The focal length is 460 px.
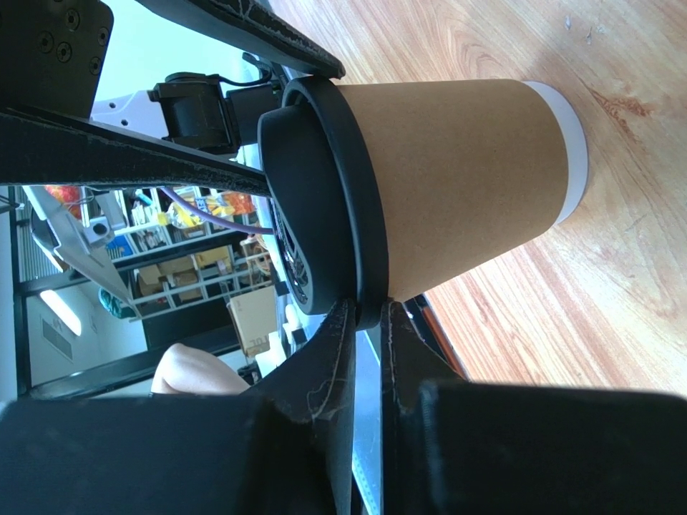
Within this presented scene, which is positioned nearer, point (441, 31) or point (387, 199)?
point (387, 199)

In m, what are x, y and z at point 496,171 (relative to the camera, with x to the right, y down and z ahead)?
(0.049, -0.028, 0.145)

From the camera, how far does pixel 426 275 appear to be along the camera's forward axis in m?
0.148

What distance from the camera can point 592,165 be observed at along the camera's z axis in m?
0.163

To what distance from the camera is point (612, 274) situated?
0.550 ft

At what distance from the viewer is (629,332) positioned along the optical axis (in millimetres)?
167

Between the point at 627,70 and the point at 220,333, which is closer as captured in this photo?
the point at 627,70

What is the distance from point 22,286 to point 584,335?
4.597m

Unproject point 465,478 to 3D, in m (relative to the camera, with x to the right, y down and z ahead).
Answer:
(0.008, 0.014, 0.030)

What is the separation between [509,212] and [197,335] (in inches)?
178.83

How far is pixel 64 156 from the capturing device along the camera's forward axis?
113 mm

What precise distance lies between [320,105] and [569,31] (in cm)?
9.6

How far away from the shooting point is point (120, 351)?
4092mm

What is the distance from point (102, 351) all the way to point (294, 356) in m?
4.501

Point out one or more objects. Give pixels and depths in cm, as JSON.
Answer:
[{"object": "cup", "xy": [464, 183], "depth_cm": 14.0}, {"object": "lid", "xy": [318, 193], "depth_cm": 13.1}]

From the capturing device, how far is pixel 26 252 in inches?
157.04

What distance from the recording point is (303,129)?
13.7cm

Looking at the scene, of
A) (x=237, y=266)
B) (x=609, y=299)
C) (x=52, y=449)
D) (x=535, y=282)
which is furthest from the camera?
(x=237, y=266)
